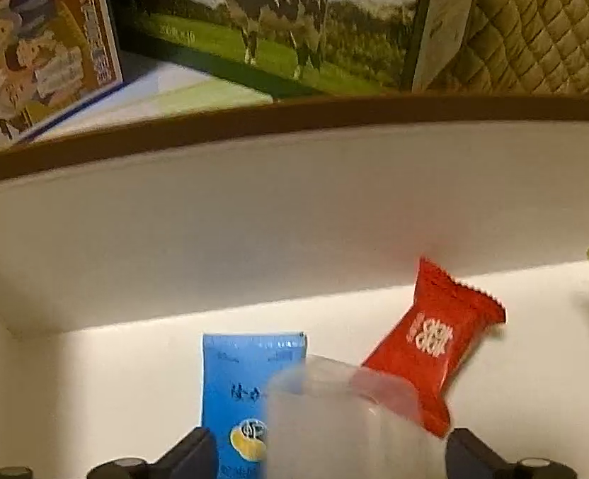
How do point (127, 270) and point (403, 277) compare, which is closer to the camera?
point (127, 270)

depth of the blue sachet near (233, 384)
22.1 cm

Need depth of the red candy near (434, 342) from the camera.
21.0 cm

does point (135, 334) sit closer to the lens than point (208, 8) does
yes

